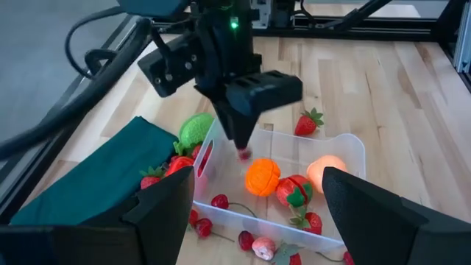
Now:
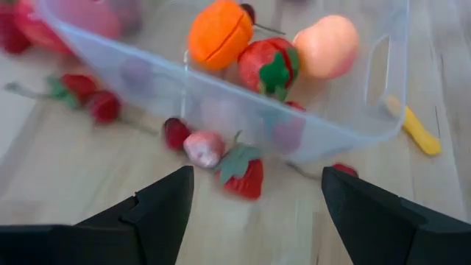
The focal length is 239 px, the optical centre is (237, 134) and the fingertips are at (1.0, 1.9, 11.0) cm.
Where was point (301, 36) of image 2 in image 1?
[310, 169]
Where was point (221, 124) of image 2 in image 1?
[271, 234]
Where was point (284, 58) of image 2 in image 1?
[300, 189]
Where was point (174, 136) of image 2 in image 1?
[246, 243]
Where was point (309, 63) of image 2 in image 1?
[317, 187]
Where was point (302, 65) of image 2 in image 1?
[313, 188]
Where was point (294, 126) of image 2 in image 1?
[315, 231]
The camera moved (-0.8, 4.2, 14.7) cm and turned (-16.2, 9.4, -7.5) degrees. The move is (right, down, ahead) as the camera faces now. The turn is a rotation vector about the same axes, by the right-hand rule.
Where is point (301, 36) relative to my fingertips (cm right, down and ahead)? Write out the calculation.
Match in image 1: (310, 169)
Lens distortion: small
With the camera's turn undone = (310, 169) rotated by (16.2, -9.4, 7.5) degrees = (268, 107)
Shift in y = 107 - 36 = 71 px
Pixels from centre = 107 - 134 = -27 px
Depth = (focal length * move down - pixels from centre * move ahead) / shift = (239 * 4.2 - (-27) * 14.7) / 71 = (1003.8 - (-396.9)) / 71 = 1400.7 / 71 = 19.7 cm
Right of the camera = (x - centre x) * depth / focal length = (301 - 237) * 19.7 / 239 = 5.3 cm
Down from the camera = (y - centre y) * depth / focal length = (36 - 134) * 19.7 / 239 = -8.1 cm
Offset = (right, down, depth) - fingertips = (5.3, -8.1, 19.7) - (1.0, 1.9, 11.0) = (4.3, -10.0, 8.7) cm
Would the fingertips close on that exact spot? no
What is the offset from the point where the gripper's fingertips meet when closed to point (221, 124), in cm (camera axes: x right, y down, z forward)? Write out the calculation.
Match in image 1: (271, 234)
Lens distortion: small
With the camera's turn undone = (271, 234) rotated by (16.2, -9.4, 7.5) degrees = (222, 162)
Shift in y = 162 - 124 = 38 px
Pixels from centre = 162 - 134 = 28 px
Depth = (focal length * move down - pixels from centre * move ahead) / shift = (239 * 4.2 - 28 * 14.7) / 38 = (1003.8 - 411.6) / 38 = 592.2 / 38 = 15.6 cm
Right of the camera = (x - centre x) * depth / focal length = (221 - 237) * 15.6 / 239 = -1.0 cm
Down from the camera = (y - centre y) * depth / focal length = (124 - 134) * 15.6 / 239 = -0.7 cm
Offset = (right, down, depth) - fingertips = (-1.0, -0.7, 15.6) - (1.0, 1.9, 11.0) = (-2.0, -2.6, 4.6) cm
Would the fingertips close on that exact spot? no
